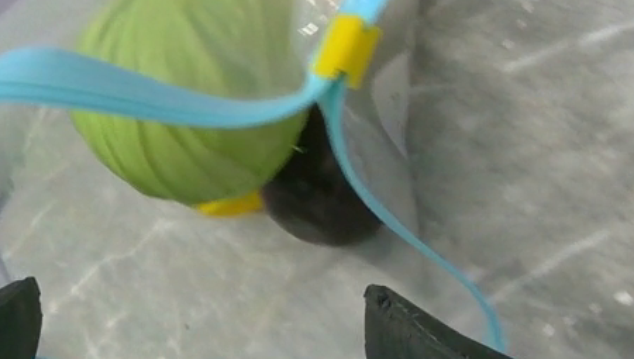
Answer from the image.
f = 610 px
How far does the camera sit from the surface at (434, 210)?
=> 0.286 m.
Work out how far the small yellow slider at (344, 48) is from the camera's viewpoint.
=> 0.138 m.
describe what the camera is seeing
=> A clear zip-top bag with a light blue zipper and yellow slider lies on a grey marbled surface, holding a round green item, a dark rounded item and something yellow, with dark gripper fingers at the bottom edge.
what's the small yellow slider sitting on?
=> the light blue zipper
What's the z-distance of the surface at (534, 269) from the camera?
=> 0.258 m.
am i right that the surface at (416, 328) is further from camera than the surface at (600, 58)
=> No.
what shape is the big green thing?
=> round, like a ball
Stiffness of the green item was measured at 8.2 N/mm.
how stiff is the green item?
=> The green item's stiffness is 8.2 N/mm.
